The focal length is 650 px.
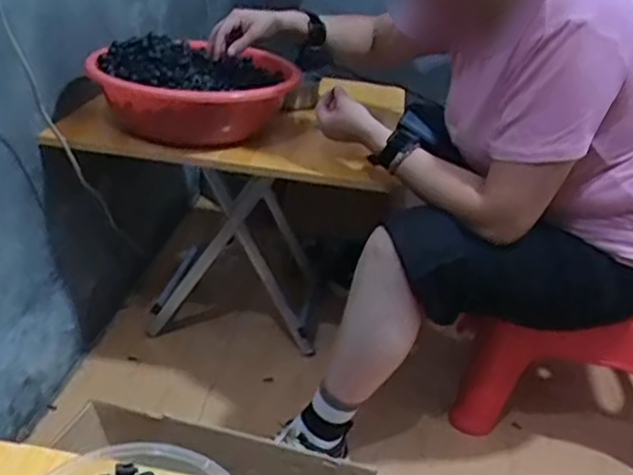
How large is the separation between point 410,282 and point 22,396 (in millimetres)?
674

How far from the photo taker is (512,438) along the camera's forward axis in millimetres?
1271

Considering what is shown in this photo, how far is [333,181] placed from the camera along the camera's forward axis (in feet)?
3.375

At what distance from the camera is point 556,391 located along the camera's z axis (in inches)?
55.74

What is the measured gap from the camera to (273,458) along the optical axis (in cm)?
87.9

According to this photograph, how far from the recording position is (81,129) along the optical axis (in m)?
1.115

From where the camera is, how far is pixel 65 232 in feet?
3.718

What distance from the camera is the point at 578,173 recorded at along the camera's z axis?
0.907 meters

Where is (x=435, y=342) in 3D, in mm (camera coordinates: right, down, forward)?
(258, 227, 1419)

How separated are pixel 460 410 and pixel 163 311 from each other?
696 mm

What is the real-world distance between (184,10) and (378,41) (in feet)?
2.288

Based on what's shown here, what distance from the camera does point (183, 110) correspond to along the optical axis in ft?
3.307

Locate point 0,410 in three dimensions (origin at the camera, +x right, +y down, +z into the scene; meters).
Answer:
(-0.486, 0.266, 0.997)

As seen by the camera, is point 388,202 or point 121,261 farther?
point 121,261

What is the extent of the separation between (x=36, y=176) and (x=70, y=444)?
423mm

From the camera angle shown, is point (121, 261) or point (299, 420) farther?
point (121, 261)

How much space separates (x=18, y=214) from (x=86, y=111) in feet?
0.758

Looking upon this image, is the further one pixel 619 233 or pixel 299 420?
pixel 299 420

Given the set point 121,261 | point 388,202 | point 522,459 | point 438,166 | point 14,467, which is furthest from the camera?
point 121,261

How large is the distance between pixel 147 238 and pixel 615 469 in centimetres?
105.3

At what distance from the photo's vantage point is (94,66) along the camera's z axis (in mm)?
1024

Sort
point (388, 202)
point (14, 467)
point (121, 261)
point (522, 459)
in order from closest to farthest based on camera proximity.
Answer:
point (14, 467) < point (388, 202) < point (522, 459) < point (121, 261)

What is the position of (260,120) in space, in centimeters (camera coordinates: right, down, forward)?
(-9.1, -19.2, 106.3)
